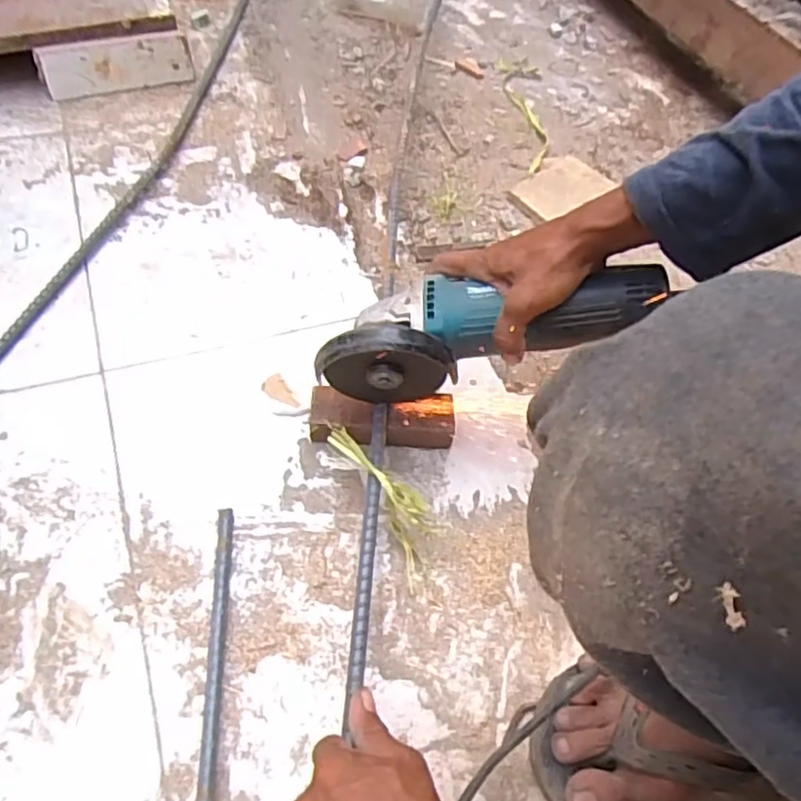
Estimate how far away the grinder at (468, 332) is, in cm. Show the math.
Edge pixels: (316, 381), (662, 265)
Real size ≈ 29.1 cm
Apparent size = √((662 − 316)² + (381 − 265)²) = 365 px
Focal length ≈ 670 px
Depth = focal length × real size ÷ apparent size = 670 × 29.1 ÷ 365 = 53.4 cm
